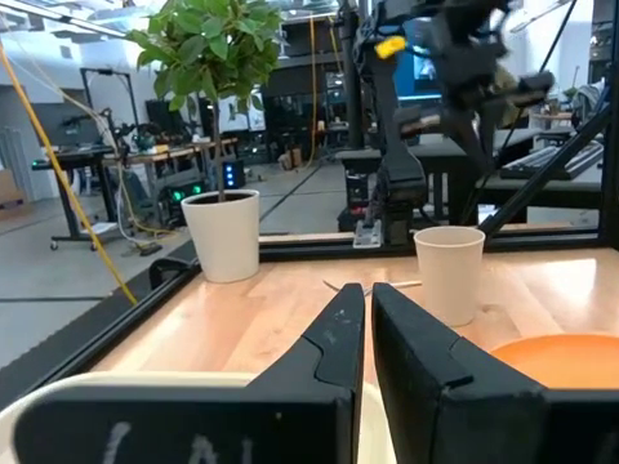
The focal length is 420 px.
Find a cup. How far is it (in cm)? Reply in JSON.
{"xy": [449, 288], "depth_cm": 50.8}
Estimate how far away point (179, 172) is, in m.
5.450
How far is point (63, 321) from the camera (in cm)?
270.6
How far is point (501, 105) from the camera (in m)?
0.467
